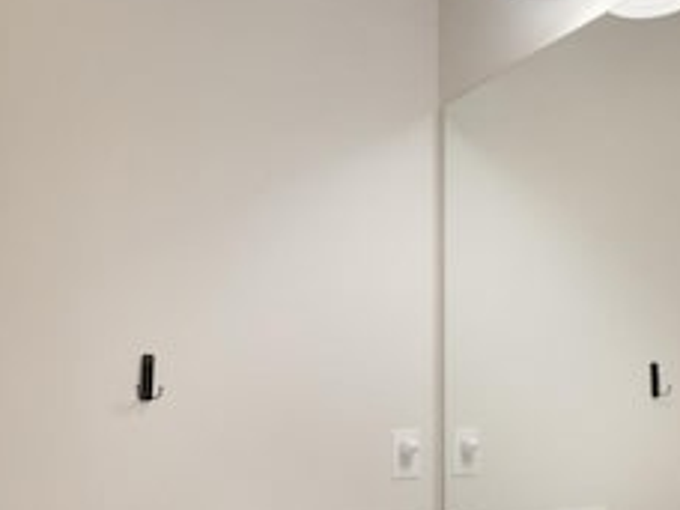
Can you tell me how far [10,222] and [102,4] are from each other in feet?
1.73

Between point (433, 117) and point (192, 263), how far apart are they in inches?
30.3

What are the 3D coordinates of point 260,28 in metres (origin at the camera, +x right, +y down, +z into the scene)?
(-0.18, -0.52, 2.09)

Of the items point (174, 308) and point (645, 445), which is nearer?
point (645, 445)

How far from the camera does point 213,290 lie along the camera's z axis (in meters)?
1.94

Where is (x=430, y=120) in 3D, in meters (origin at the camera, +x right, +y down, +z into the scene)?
(0.24, -0.33, 2.25)

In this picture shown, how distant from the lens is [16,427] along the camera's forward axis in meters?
1.73

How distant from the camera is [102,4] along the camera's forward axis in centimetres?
196

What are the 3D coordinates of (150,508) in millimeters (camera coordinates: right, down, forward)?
(-428, 578, 1808)

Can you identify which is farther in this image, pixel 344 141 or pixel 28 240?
pixel 344 141

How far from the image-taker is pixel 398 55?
2241mm

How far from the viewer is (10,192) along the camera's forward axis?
1.81 m

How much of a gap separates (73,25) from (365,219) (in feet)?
2.56

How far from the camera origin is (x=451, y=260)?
85.3 inches

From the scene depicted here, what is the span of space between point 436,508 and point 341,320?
57 centimetres

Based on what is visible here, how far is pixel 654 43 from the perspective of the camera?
169 cm

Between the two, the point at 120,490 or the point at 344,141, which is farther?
the point at 344,141

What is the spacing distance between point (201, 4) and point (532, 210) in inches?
35.5

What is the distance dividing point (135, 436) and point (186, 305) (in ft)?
1.05

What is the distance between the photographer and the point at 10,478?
5.60ft

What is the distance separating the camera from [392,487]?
6.74ft
